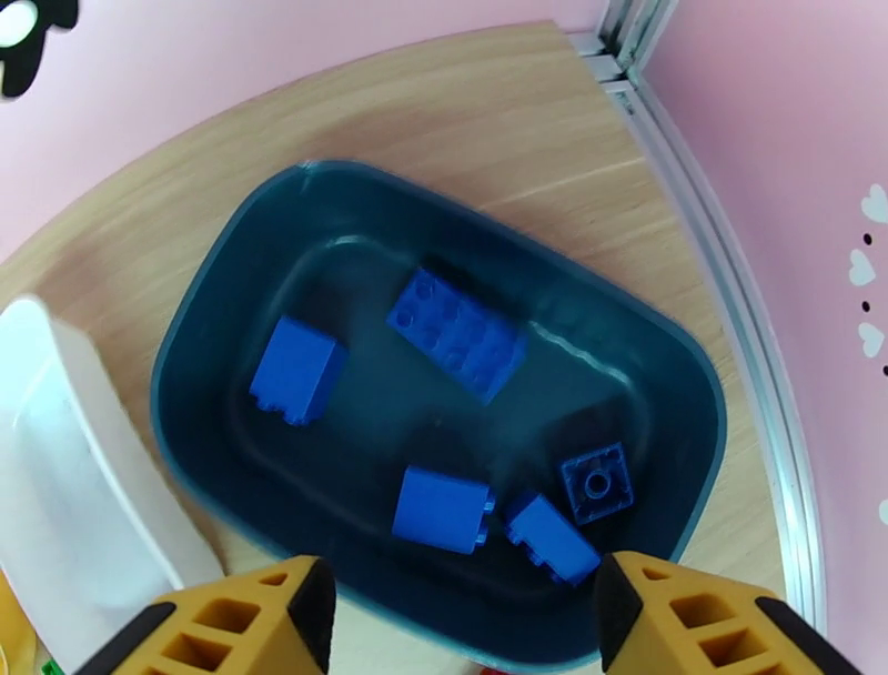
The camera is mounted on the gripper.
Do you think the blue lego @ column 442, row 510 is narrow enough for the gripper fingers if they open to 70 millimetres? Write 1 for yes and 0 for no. 1
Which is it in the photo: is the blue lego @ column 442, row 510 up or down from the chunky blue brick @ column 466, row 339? down
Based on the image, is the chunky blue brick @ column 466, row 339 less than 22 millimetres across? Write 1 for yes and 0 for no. 0
